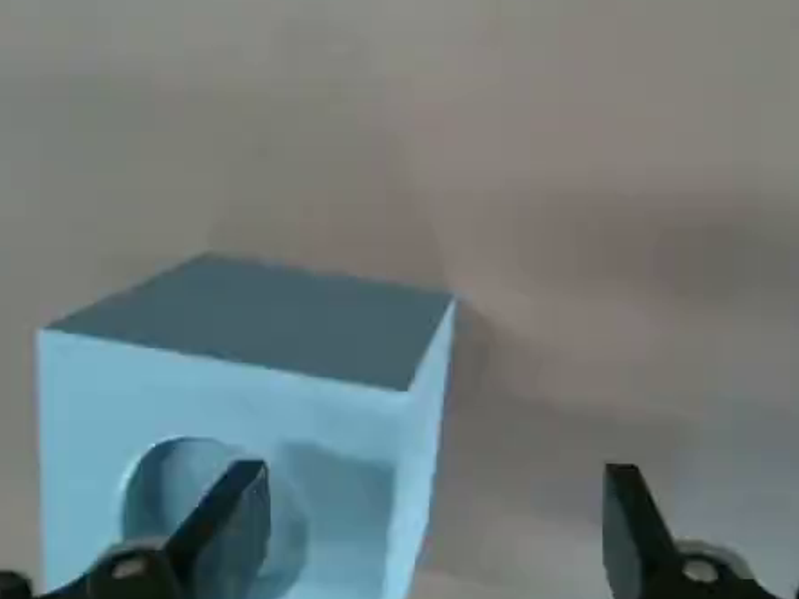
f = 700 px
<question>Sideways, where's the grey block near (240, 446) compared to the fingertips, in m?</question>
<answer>0.049 metres left</answer>
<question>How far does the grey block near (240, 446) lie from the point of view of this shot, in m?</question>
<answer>About 0.169 metres</answer>
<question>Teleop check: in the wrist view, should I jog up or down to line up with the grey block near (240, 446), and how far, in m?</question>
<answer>0.003 metres up</answer>
